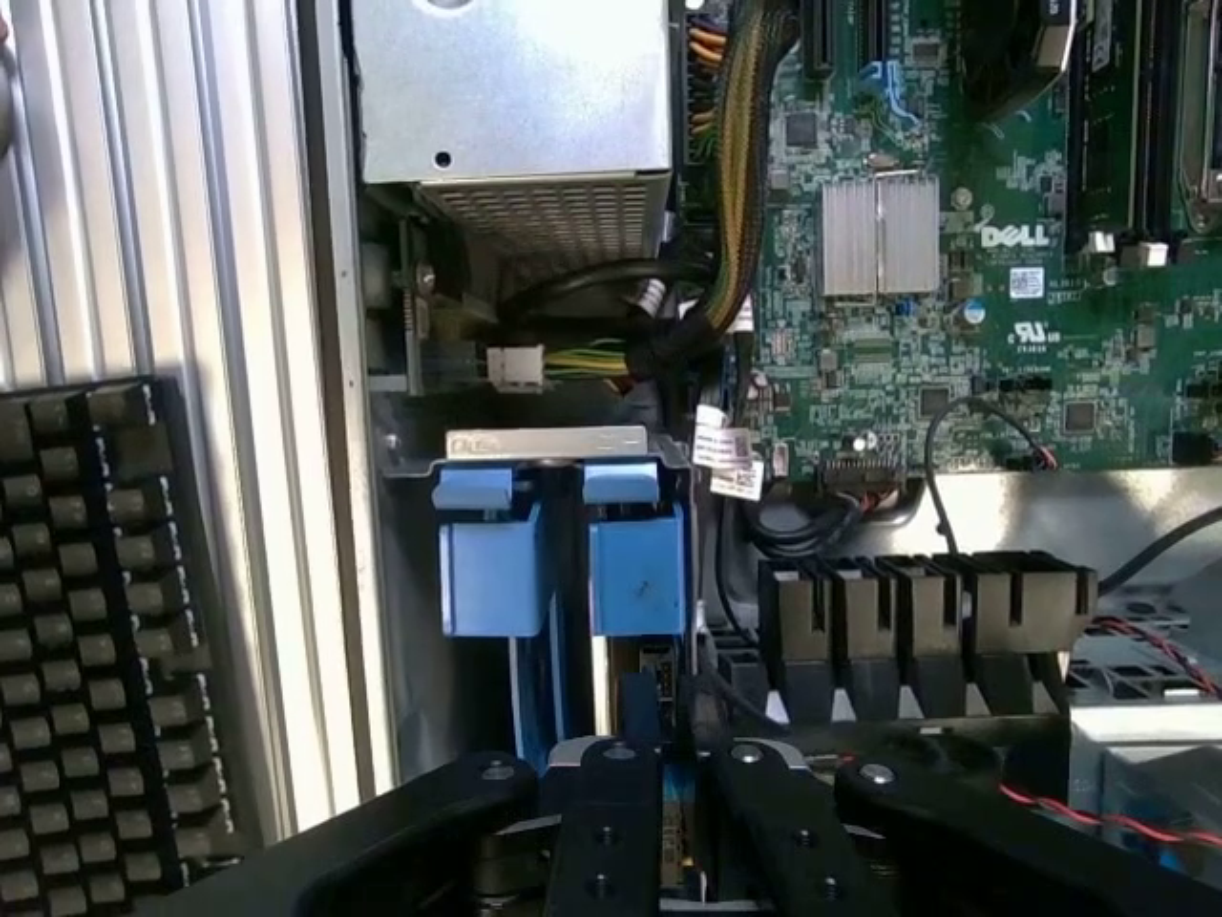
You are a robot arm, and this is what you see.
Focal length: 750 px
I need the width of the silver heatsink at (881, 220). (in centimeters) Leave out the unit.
4.3
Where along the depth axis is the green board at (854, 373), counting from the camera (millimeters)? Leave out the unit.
300
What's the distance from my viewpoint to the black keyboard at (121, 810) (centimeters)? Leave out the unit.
31.7
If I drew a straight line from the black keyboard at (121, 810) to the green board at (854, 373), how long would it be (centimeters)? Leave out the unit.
35.8
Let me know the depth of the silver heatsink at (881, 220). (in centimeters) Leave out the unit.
28.5
